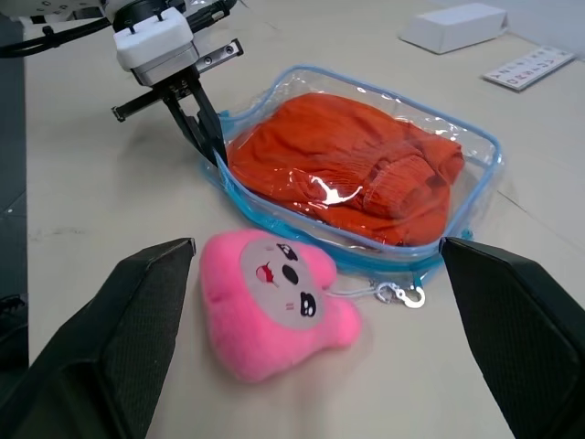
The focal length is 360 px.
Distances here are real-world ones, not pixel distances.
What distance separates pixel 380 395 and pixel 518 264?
158 millimetres

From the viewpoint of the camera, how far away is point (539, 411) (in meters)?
0.063

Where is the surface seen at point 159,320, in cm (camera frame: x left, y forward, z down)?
(2.7, 7.6, 2.2)

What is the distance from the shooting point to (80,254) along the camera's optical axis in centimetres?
26.7

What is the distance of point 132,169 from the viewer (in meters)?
0.338

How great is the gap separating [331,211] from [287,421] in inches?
5.83

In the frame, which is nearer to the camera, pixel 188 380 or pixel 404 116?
pixel 188 380

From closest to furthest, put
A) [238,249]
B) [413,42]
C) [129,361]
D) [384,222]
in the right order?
[129,361]
[238,249]
[384,222]
[413,42]

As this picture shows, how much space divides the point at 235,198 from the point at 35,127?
0.860 feet

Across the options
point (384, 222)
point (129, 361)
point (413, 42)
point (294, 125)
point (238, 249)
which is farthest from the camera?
point (413, 42)

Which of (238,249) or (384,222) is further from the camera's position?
(384,222)

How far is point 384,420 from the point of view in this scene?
0.193 m

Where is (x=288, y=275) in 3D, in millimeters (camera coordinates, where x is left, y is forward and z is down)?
(0, 198, 31)

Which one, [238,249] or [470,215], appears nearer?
[238,249]

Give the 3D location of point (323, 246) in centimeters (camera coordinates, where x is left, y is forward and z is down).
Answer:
(-2.5, 26.8, 2.1)

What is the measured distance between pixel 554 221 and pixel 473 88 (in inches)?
10.52

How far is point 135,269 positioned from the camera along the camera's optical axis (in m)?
0.072

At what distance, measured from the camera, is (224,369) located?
209mm

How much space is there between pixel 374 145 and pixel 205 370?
23.0 cm

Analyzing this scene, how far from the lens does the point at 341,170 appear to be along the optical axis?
30.3 centimetres

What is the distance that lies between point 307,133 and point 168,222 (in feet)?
0.492

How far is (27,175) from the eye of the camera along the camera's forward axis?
331 millimetres

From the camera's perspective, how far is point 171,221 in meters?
0.290
